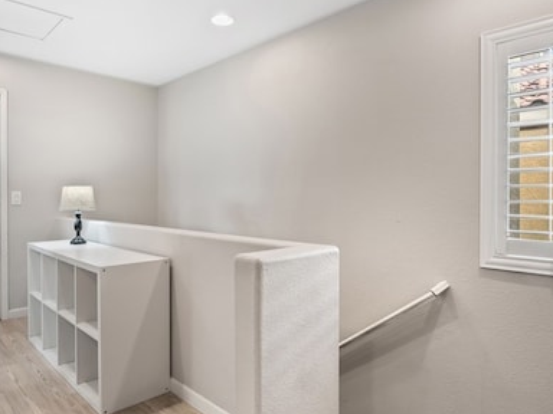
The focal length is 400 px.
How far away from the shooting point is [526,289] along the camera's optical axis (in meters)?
1.85

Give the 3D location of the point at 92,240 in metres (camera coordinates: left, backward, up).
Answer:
(1.60, -3.48, -0.30)

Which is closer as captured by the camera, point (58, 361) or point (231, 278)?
point (231, 278)

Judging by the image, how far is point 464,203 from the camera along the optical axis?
2.06 metres

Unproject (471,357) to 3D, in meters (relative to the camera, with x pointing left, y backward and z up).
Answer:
(-0.97, -1.99, -0.75)

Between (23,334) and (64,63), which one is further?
(64,63)

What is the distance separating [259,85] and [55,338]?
8.30 feet

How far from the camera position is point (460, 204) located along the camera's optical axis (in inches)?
81.5

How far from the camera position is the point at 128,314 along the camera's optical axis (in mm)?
2310

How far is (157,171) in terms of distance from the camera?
15.7ft

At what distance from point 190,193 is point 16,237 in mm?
1675

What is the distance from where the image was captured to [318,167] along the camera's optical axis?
2839 millimetres

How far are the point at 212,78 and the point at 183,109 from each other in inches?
23.5

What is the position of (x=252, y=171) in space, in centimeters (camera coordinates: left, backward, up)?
(21, -343, 30)

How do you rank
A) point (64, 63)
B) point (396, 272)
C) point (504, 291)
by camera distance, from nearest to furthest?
point (504, 291), point (396, 272), point (64, 63)

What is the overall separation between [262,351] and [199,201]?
2.83 metres

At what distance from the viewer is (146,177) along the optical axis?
4.70 metres

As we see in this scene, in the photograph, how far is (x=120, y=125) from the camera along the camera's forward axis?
14.7 feet

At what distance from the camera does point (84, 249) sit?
9.73ft

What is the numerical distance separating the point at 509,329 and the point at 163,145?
3.90m

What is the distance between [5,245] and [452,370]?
3.83 meters

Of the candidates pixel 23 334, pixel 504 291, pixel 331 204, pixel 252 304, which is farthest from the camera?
pixel 23 334

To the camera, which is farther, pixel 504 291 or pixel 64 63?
pixel 64 63
